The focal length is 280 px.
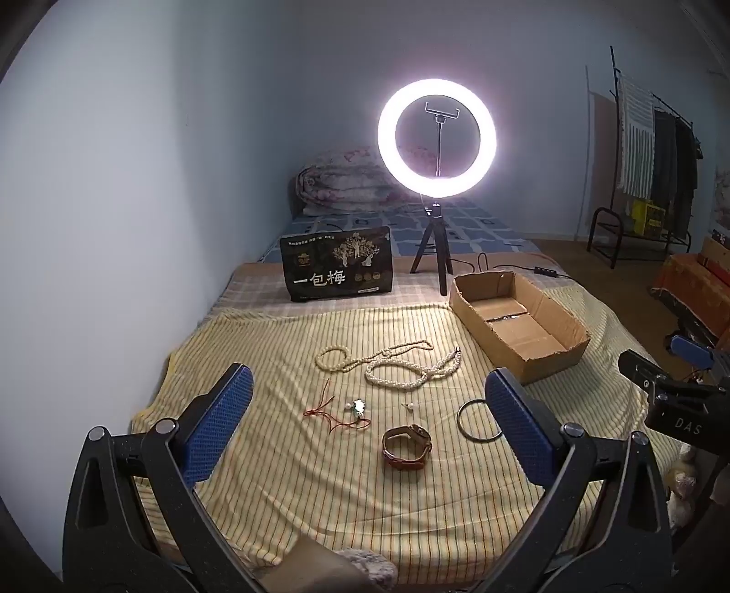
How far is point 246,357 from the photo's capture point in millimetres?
442

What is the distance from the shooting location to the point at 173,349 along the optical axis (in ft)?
1.44

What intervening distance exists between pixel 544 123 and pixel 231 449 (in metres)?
2.38

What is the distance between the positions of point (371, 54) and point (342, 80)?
0.26 meters

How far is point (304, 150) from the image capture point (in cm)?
154.9

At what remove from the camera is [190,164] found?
483mm

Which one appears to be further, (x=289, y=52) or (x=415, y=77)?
(x=415, y=77)

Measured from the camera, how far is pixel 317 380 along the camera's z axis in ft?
1.33

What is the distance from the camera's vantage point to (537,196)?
1781 millimetres

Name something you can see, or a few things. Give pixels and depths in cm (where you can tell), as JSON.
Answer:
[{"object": "lit ring light", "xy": [437, 137]}, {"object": "yellow striped sheet", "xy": [283, 484], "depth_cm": 25.7}, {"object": "brown leather watch", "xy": [406, 445], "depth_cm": 30.6}, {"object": "black printed bag", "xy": [336, 265], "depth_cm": 59.8}, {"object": "long pearl necklace", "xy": [393, 365]}, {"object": "small green pendant", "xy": [358, 407], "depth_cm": 35.7}]

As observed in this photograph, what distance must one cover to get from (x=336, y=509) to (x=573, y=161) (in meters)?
2.50

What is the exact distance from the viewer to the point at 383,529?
20.9 cm

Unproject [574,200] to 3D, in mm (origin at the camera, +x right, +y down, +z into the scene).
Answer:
(1719, -720, 1762)

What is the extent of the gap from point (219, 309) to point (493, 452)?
0.60 meters

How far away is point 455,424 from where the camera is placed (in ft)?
1.06

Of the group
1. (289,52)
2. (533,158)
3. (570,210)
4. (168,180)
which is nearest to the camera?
(168,180)

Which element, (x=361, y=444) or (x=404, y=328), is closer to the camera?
(x=361, y=444)

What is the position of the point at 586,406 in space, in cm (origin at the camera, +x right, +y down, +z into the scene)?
(33.4, 17.9, 29.9)
